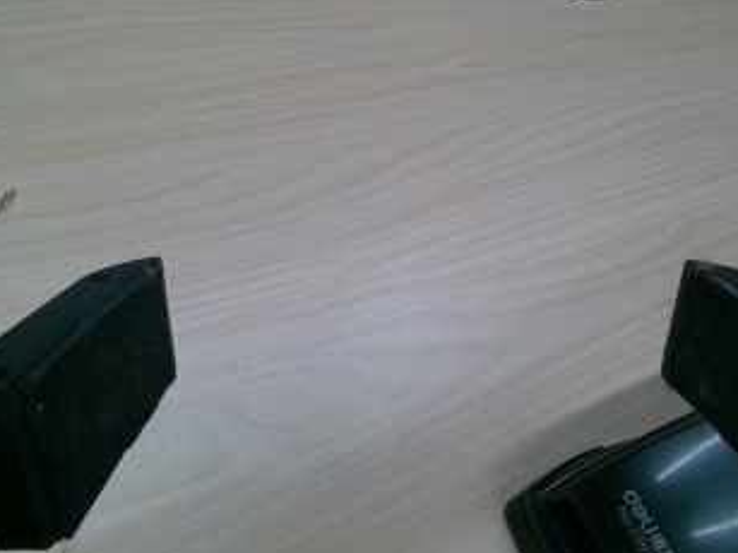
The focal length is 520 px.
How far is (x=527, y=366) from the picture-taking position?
0.743ft

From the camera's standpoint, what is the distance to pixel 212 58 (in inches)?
12.64

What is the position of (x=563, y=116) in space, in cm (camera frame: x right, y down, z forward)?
(12.6, -10.3, 33.3)

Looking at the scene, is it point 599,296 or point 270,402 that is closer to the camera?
point 270,402

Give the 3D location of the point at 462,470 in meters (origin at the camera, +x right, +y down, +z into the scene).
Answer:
(0.036, 0.074, 0.198)

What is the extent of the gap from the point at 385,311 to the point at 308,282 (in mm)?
37

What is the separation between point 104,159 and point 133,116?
3.5cm

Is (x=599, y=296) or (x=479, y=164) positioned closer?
(x=599, y=296)

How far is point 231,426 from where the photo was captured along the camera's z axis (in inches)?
7.76

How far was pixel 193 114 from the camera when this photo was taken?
0.292 metres

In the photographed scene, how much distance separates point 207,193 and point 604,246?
0.676ft

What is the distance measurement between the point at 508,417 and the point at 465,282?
0.218 ft

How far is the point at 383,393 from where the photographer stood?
0.693ft

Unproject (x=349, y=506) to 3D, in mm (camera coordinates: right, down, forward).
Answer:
(-7, 82, 186)

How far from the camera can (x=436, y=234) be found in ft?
0.861

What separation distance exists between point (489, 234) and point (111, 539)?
205 millimetres

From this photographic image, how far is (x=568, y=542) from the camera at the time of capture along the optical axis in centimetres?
16.6

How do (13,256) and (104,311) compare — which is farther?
(13,256)

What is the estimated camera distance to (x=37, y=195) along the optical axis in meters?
0.248

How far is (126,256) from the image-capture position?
235mm

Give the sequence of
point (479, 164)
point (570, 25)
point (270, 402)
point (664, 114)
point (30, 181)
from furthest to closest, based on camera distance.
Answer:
point (570, 25) → point (664, 114) → point (479, 164) → point (30, 181) → point (270, 402)

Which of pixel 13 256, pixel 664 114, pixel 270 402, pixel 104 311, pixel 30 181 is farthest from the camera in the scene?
pixel 664 114

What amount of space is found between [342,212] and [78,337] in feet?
0.652
